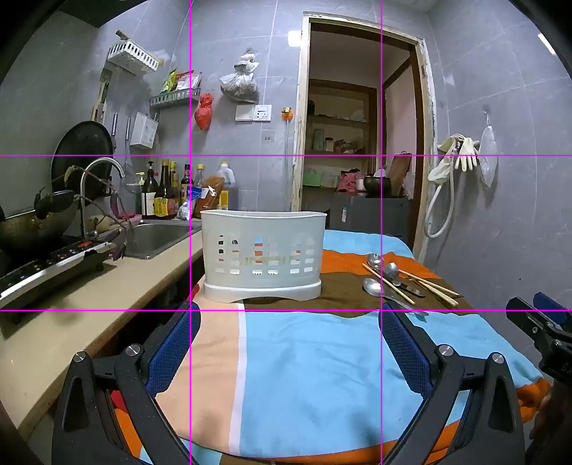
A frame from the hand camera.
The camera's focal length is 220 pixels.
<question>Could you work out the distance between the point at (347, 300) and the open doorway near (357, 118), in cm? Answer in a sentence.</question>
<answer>They're about 232.5 cm apart.</answer>
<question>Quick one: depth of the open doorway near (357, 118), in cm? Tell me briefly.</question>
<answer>Approximately 202.8 cm.</answer>
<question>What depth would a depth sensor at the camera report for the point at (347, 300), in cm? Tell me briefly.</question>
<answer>About 32.1 cm.</answer>
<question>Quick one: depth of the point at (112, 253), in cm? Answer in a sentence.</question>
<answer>The camera is 40.2 cm from the point at (112, 253).</answer>
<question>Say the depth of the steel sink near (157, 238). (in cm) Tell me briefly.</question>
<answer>Looks like 79.3 cm.</answer>
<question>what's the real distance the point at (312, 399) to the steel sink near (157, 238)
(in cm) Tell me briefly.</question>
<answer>Estimated: 86.4 cm.</answer>
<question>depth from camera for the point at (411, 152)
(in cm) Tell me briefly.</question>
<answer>About 138.8 cm from the camera.</answer>
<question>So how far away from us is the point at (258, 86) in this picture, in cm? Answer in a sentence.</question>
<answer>I'd estimate 87.7 cm.</answer>
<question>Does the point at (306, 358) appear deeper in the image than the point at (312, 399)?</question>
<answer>yes</answer>
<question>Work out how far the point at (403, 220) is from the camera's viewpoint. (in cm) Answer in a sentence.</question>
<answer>The depth is 140.2 cm.</answer>
